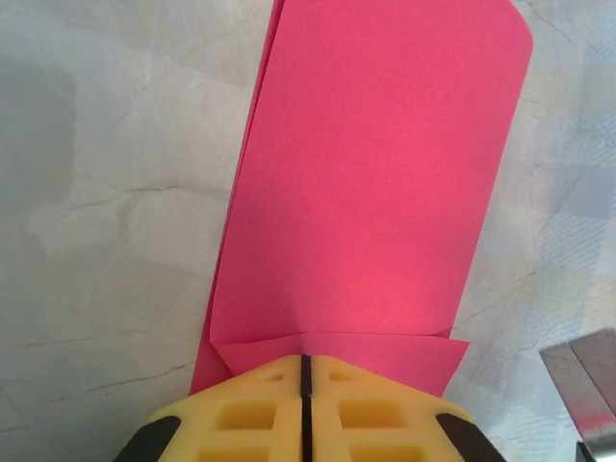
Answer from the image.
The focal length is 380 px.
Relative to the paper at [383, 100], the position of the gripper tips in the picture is lower.
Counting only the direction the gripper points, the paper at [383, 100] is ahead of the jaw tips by 3 cm.
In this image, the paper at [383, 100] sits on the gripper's right.
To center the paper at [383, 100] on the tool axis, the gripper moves 2 cm to the right and 6 cm up.
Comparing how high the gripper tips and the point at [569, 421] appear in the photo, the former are higher.
